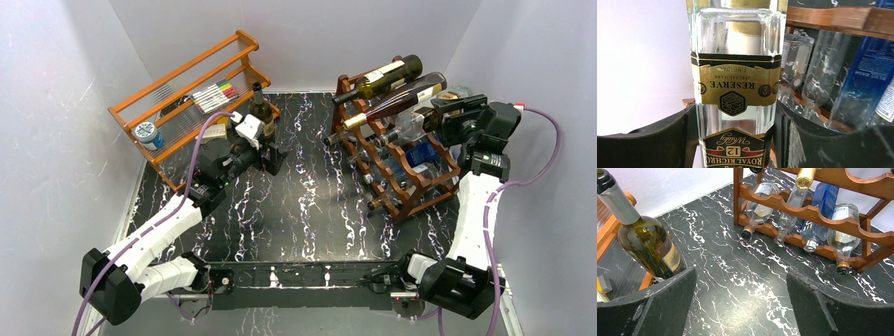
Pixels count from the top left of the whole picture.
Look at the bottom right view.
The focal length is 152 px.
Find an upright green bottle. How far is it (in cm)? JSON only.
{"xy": [650, 245], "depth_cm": 25.6}
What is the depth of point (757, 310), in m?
0.380
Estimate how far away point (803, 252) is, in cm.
48.5
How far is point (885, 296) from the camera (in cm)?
41.6
